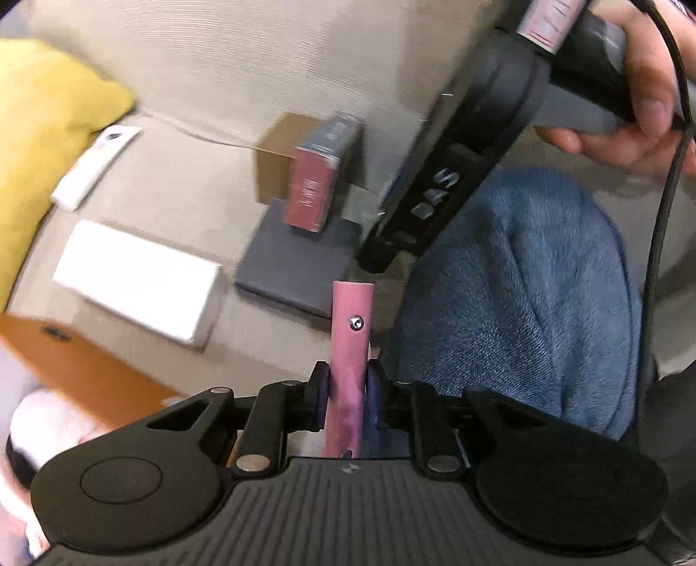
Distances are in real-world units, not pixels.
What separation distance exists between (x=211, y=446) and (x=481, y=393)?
0.258 ft

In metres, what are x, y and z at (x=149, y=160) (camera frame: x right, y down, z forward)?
(-0.192, -0.119, 0.251)

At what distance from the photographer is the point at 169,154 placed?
0.833ft

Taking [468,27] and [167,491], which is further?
[468,27]

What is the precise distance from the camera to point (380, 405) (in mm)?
99

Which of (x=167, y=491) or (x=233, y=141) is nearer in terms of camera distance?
(x=167, y=491)

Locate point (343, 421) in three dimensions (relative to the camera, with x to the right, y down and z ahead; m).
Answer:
(-0.002, 0.059, 0.128)

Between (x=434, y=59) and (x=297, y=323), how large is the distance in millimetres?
210

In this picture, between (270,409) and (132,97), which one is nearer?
(270,409)

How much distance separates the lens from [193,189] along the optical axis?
0.25 metres

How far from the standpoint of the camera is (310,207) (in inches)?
7.81

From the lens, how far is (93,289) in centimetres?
19.1

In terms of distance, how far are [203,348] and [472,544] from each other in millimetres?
219

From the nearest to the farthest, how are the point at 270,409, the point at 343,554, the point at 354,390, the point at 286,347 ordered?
the point at 343,554, the point at 270,409, the point at 354,390, the point at 286,347

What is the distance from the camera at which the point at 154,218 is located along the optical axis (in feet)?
0.80

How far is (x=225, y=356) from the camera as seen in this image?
214 millimetres

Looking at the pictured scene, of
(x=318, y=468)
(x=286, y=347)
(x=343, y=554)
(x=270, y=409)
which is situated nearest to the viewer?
(x=343, y=554)

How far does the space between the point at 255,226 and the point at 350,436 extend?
179 mm

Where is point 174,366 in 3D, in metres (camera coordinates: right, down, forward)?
(-0.130, 0.061, 0.210)

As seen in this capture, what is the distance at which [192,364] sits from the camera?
211mm

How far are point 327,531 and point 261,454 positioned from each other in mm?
26

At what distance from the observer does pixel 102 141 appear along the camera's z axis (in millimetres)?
241

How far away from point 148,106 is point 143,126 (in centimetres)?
2.9
